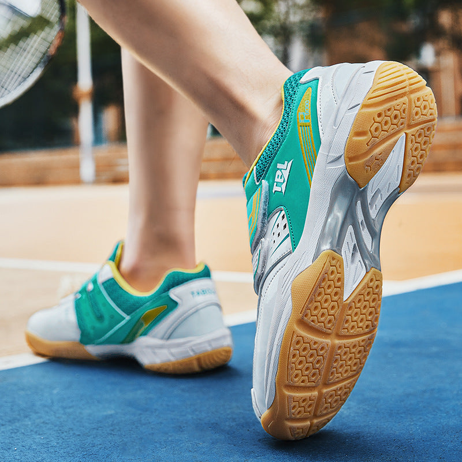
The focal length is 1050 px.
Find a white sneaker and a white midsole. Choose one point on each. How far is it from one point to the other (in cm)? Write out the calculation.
White sneaker: at (328, 231), depth ≈ 71.2 cm
White midsole: at (315, 211), depth ≈ 71.9 cm
Offset in the image plane ≈ 1.6 cm
Depth offset = 71.9 − 71.2 = 0.7 cm
Total distance = √(offset in the image plane² + depth offset²) = √(1.6² + 0.7²) = 1.7 cm
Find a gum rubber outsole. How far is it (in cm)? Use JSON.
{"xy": [319, 287], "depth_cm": 70.2}
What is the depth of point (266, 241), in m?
0.75
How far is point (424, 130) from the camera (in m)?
0.72
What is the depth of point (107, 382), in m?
0.90
